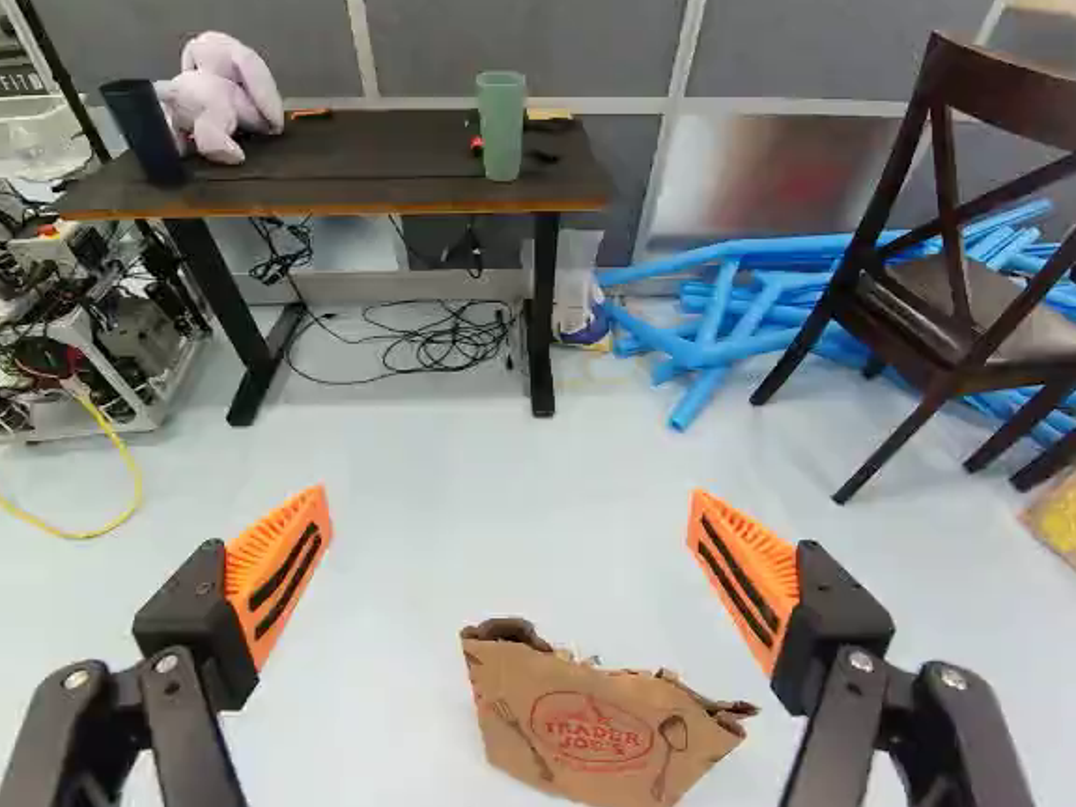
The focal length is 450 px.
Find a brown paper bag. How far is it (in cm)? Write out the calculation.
Pixel: (602, 731)
Edges: (470, 683), (709, 767)
Span in the image = √((709 - 470)² + (767 - 683)²) = 253 px
Physical span ≈ 33.4 cm
Depth = focal length × physical span / span in the image = 450 × 33.4 / 253 = 59.4 cm
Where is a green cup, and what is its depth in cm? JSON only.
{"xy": [501, 122], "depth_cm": 80.2}
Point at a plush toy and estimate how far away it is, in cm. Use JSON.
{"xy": [217, 98], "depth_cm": 89.0}
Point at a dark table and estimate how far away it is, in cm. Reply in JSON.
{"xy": [363, 161], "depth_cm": 95.8}
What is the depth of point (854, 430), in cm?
127.5
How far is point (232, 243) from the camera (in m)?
1.470
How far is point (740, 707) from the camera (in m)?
0.522
